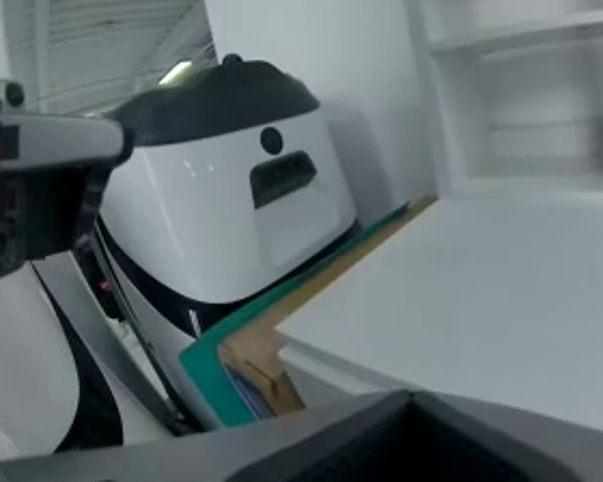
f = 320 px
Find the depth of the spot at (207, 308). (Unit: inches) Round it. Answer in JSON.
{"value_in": 24}
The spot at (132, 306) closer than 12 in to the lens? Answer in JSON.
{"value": false}
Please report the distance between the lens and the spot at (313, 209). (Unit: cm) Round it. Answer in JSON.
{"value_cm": 71}
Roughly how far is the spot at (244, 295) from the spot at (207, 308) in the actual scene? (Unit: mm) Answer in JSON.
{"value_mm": 70}
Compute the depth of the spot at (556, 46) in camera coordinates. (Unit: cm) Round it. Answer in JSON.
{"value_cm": 41}
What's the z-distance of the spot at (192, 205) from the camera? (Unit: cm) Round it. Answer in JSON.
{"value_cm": 57}
